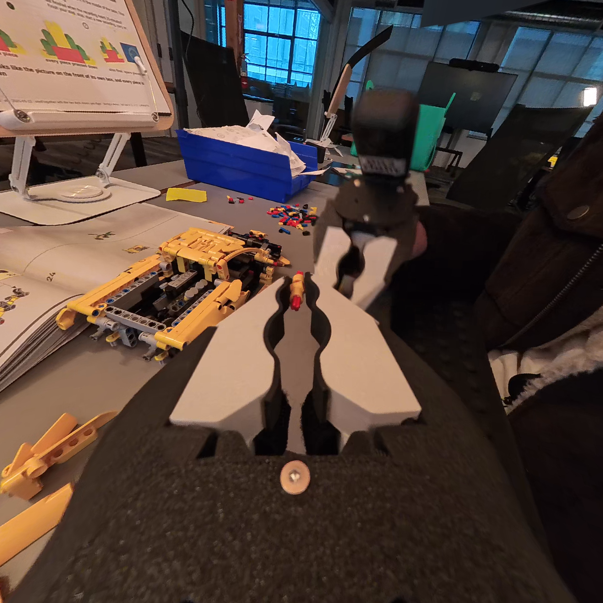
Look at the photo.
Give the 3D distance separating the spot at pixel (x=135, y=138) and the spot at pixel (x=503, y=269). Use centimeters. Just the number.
264.7
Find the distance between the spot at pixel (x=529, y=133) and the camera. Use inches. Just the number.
40.0
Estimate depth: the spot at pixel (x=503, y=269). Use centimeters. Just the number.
29.7
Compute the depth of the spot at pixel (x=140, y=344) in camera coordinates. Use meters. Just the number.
0.234
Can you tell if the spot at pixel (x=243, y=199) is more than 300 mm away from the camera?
yes
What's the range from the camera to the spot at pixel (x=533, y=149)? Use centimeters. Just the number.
97.6
